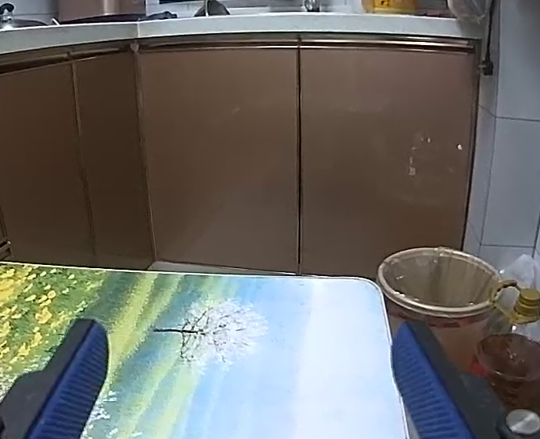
farther item, the surface at (528, 391) vs the surface at (157, 96)	the surface at (157, 96)
depth order the surface at (166, 140) vs the surface at (477, 63) - farther	the surface at (166, 140)
the surface at (481, 216) depth from viewpoint	107.5 cm
